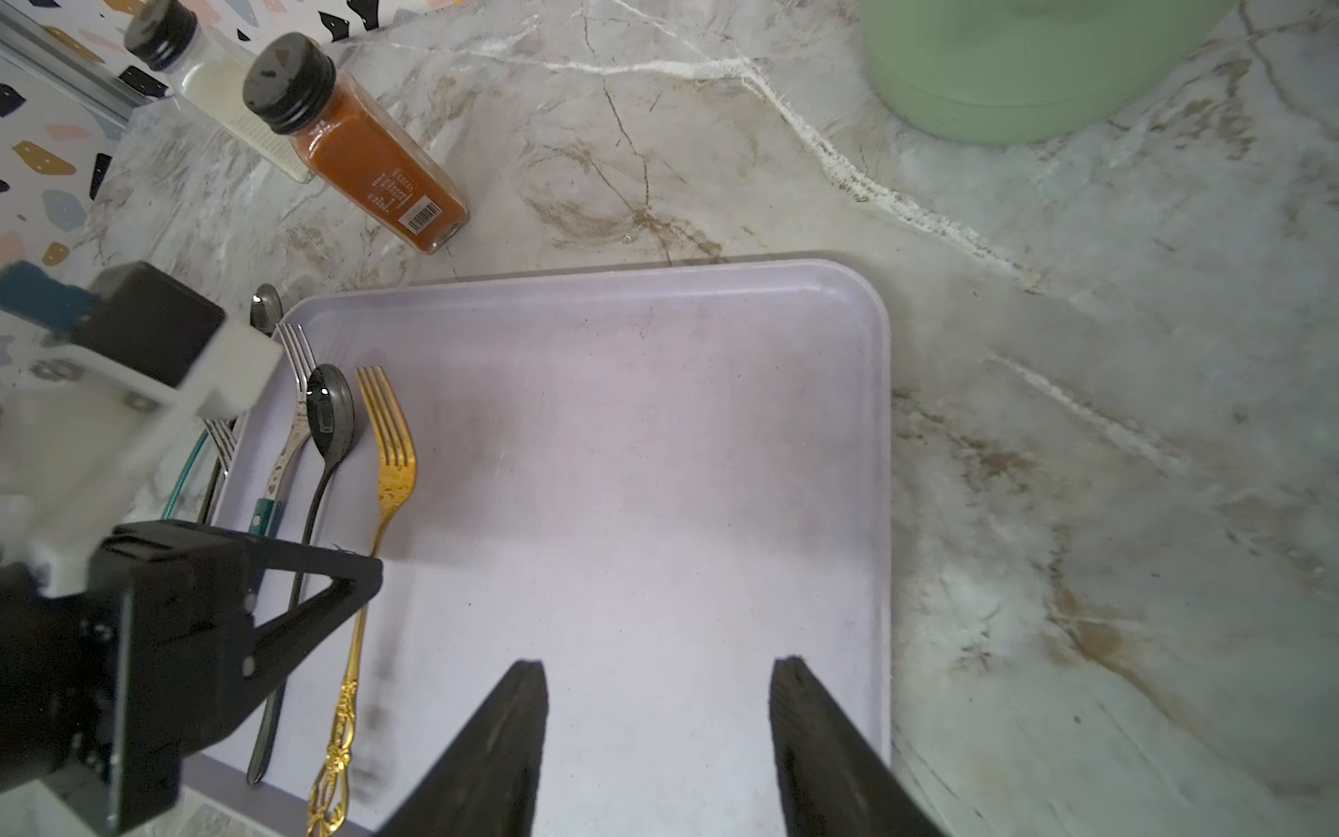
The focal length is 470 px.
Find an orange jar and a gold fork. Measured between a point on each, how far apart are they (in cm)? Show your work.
Orange jar: pixel (309, 100), depth: about 21.9 cm
Gold fork: pixel (328, 803), depth: about 22.5 cm
Gap across the image: about 31.2 cm
Depth gap = 22.5 - 21.9 = 0.6 cm
Straight-line distance = sqrt(gap across the image^2 + depth gap^2) = sqrt(31.2^2 + 0.6^2) = 31.2 cm
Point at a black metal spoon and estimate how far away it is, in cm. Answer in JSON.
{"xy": [328, 388], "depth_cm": 27.1}
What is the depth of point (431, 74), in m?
0.36
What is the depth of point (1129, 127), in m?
0.19
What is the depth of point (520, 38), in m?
0.34
